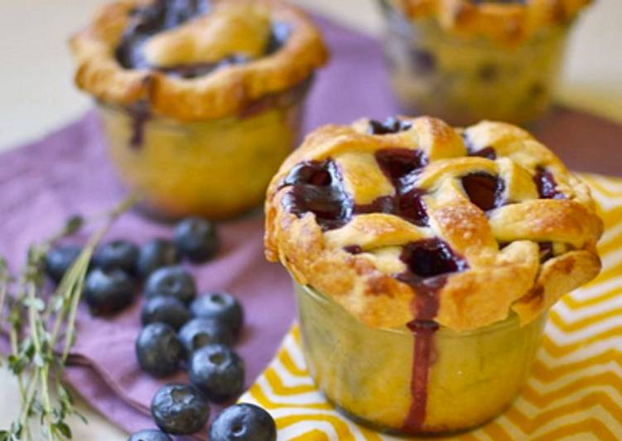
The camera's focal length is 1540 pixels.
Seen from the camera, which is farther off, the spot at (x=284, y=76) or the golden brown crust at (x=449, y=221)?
The spot at (x=284, y=76), I'd say.
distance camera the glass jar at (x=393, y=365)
Looks like 41.9 centimetres.
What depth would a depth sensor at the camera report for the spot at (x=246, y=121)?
Close to 52.0 centimetres.
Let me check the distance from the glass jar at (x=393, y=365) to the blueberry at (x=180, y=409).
The distance is about 6.3 centimetres.
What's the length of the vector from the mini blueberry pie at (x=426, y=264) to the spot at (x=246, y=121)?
Roughly 12.8 centimetres in a straight line.
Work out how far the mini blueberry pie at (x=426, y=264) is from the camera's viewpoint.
41.3 centimetres, roughly.
